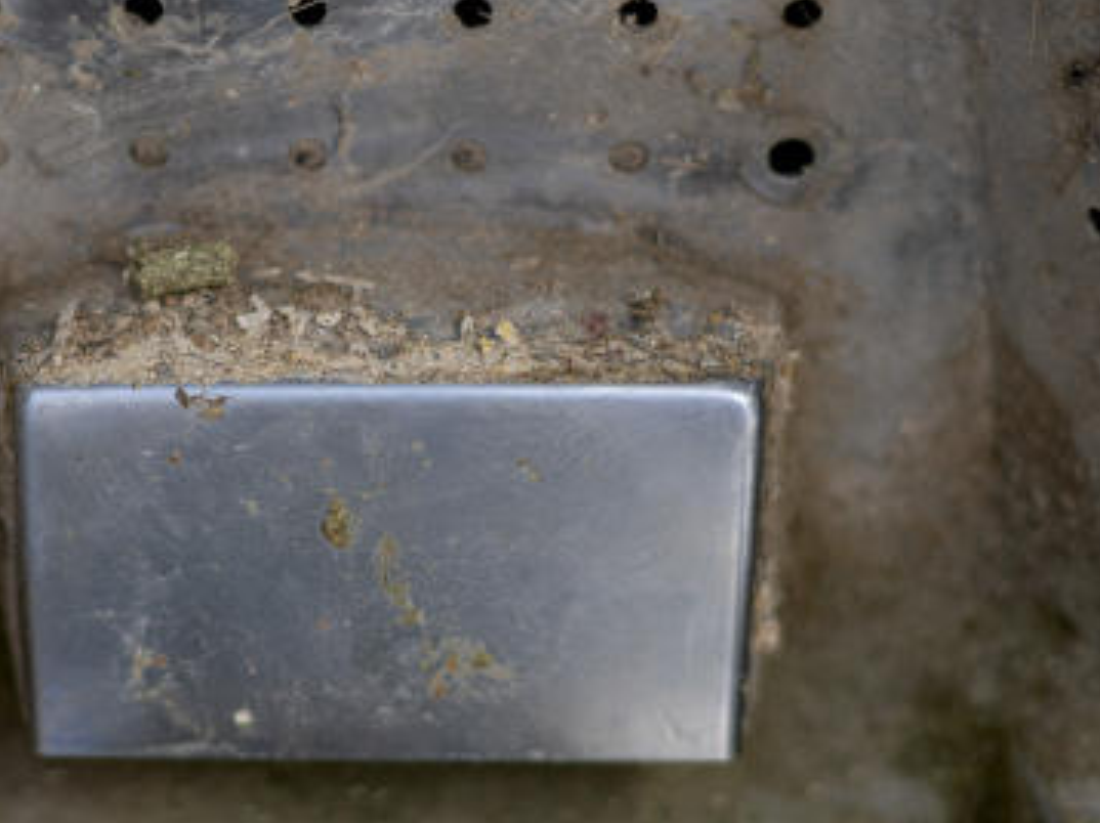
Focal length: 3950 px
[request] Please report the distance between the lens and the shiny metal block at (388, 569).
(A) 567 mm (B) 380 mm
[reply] (A)
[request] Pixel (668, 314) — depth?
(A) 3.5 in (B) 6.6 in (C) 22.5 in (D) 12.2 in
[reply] (C)
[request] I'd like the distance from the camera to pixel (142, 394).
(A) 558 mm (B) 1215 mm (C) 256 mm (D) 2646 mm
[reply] (A)
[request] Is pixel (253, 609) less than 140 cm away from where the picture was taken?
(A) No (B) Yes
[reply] (B)
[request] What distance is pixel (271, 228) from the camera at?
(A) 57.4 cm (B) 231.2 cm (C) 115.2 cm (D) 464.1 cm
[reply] (A)
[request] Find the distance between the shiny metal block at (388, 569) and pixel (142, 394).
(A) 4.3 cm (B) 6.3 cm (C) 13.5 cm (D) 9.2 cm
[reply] (A)
